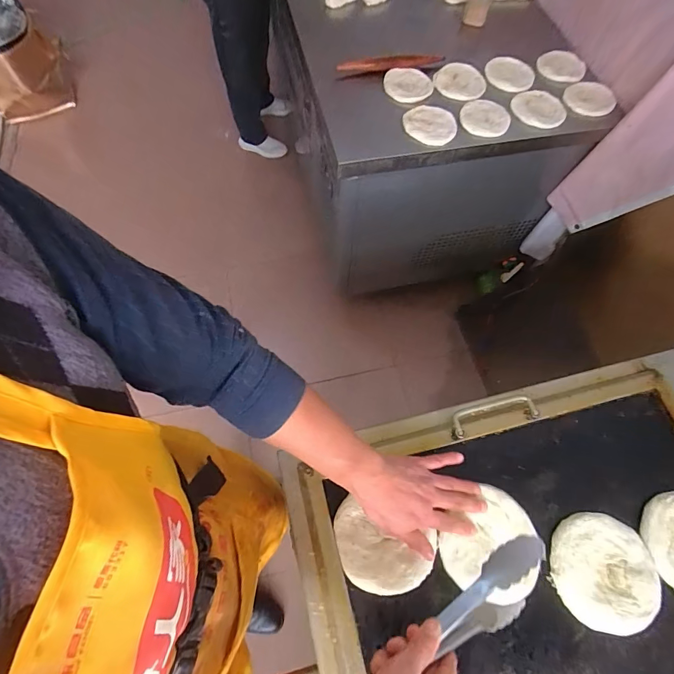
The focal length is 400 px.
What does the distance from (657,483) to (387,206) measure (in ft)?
3.46

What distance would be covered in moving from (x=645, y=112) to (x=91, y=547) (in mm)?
1260

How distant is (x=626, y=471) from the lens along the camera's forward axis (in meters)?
0.57

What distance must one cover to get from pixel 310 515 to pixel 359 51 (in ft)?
4.75

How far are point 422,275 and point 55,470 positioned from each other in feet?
4.67

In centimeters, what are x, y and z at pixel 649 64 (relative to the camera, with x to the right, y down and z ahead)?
(78.9, -68.8, 101.0)

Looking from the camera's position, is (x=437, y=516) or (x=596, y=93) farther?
(x=596, y=93)

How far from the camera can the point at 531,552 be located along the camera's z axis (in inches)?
17.31

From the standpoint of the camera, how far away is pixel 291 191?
2.01m

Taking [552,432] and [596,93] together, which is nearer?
[552,432]

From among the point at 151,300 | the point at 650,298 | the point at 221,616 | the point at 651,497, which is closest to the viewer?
the point at 151,300

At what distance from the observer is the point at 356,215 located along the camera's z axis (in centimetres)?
146.3

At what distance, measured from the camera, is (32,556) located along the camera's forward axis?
202 millimetres

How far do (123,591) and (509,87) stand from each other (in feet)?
4.13

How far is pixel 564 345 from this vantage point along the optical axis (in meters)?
1.42

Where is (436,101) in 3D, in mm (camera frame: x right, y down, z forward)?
(255, -606, 1028)

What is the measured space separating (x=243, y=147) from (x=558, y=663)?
2303mm

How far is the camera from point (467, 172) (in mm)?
1089

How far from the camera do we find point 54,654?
188 mm

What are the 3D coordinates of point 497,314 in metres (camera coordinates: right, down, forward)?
(0.630, -0.089, 1.571)

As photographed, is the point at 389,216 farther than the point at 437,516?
Yes

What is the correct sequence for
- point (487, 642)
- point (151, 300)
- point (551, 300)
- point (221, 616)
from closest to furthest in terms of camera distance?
point (151, 300)
point (221, 616)
point (487, 642)
point (551, 300)

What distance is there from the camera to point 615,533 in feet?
1.75
